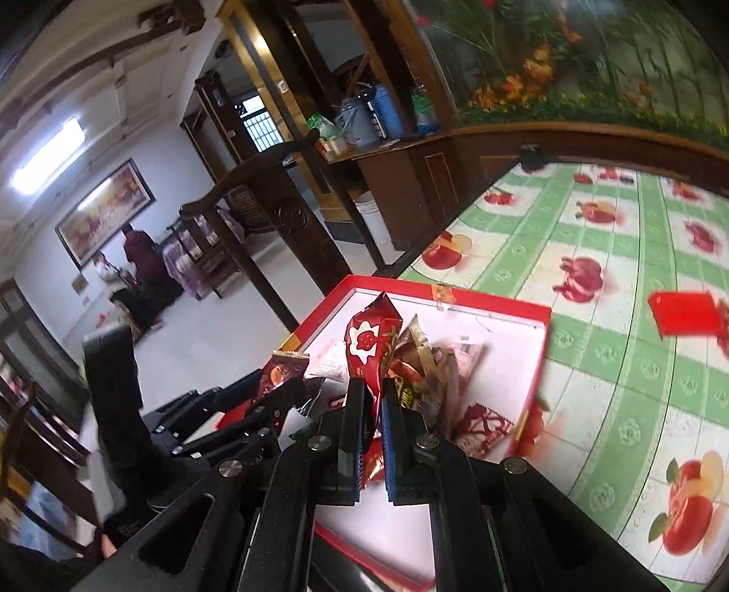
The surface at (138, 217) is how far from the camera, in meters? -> That's 3.376 m.
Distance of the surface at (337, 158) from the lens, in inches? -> That's 71.3 in.
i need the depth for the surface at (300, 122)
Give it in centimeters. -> 180.9 cm or so.
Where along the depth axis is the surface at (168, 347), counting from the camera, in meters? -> Roughly 2.443 m.
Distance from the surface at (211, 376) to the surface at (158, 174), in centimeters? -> Best guess: 375.7 cm.
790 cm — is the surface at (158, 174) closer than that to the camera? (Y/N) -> Y.
